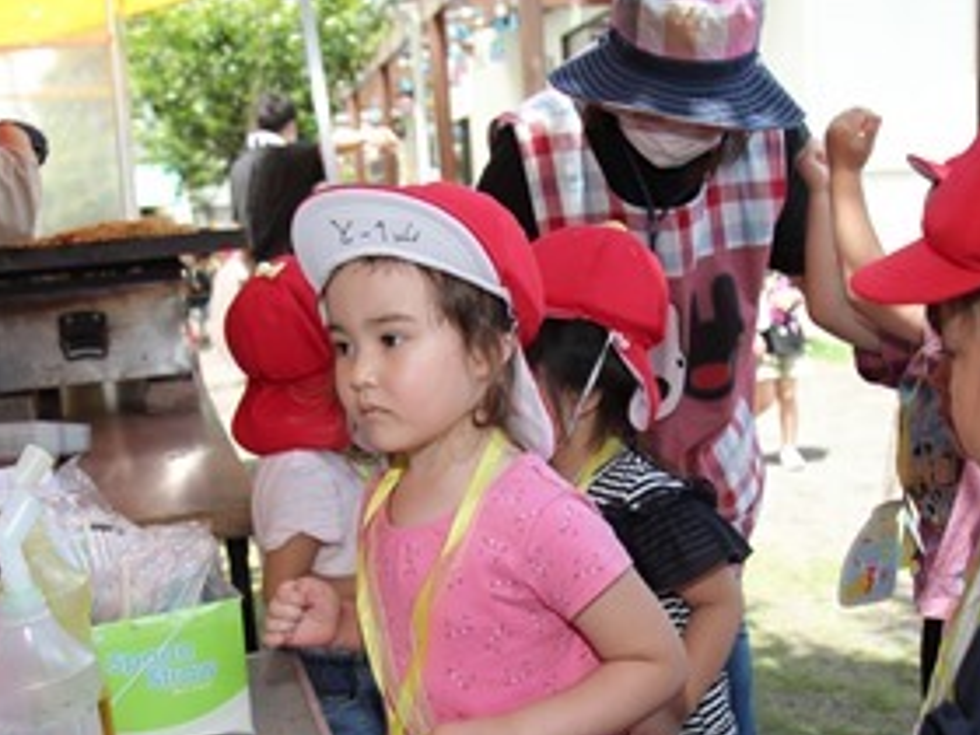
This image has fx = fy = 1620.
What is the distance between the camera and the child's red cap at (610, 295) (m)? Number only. 1.70
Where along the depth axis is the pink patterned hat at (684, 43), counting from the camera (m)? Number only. 1.96
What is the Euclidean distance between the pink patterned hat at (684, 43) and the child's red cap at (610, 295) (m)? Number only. 0.44
